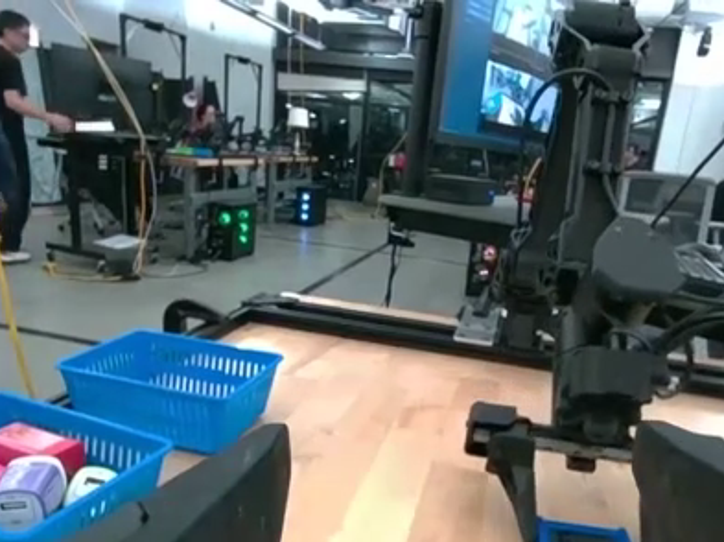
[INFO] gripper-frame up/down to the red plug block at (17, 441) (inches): down by 5.1
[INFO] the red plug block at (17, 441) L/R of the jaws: left
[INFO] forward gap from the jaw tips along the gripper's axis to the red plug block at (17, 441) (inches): 8.9
